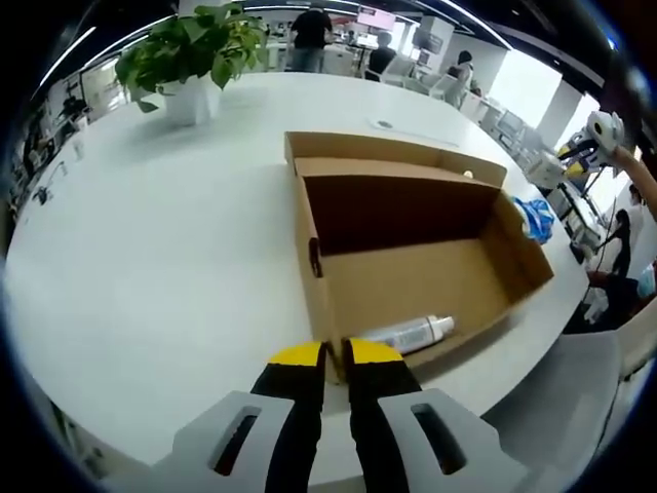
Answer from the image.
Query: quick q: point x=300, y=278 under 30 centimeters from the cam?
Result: yes
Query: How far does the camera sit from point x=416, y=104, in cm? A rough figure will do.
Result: Looks like 71 centimeters.
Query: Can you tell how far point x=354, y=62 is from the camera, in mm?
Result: Around 2191 millimeters.
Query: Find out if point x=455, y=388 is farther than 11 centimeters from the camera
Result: yes
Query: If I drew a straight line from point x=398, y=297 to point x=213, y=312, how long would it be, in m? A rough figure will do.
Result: 0.19 meters or so.
